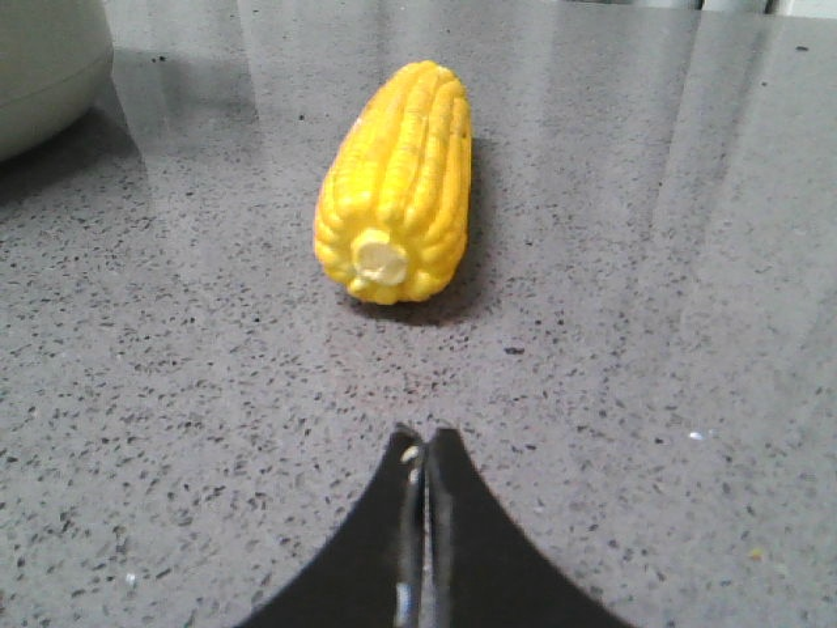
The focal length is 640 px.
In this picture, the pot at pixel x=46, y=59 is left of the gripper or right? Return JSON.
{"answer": "left"}
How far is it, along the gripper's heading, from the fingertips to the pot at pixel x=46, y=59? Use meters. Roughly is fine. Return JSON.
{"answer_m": 0.20}
